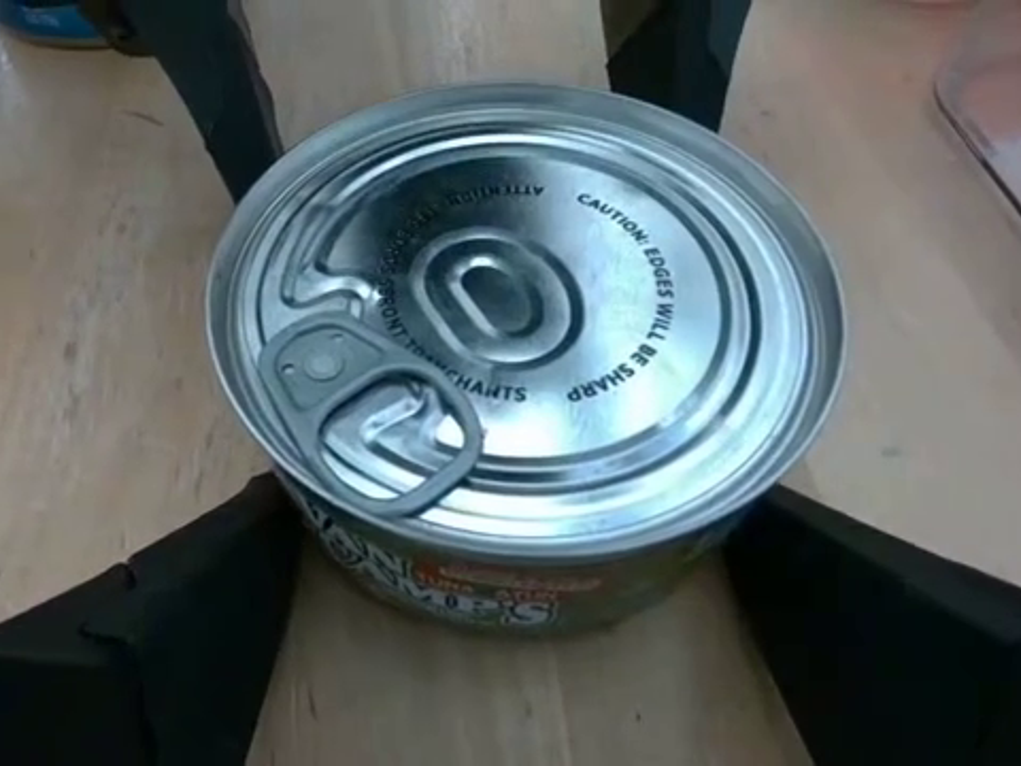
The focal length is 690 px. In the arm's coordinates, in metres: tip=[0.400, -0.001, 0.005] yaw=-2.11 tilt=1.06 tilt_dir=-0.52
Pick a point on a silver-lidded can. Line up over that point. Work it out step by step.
Silver-lidded can: pixel (526, 311)
Going straight down, the gripper lands at: (508, 506)
Gap right in the picture ~ 0.002 m
Gap up in the picture ~ 0.009 m
Picture right, in the arm's axes = (cos(yaw), sin(yaw)) = (cos(-2.11), sin(-2.11)) = (-0.513, -0.858)
Picture up, in the arm's axes = (-sin(yaw), cos(yaw)) = (0.858, -0.513)
Move = gap right * picture right + gap up * picture up = 0.002 * (-0.513, -0.858) + 0.009 * (0.858, -0.513) = (0.007, -0.006) m
Goal = tip + move = (0.400, -0.001) + (0.007, -0.006) = (0.407, -0.007) m
Distance to move = sqrt(0.007**2 + (-0.006)**2) = 0.009 m
Lined up before the move (within 0.02 m)? 0.009 < 0.02, so yes
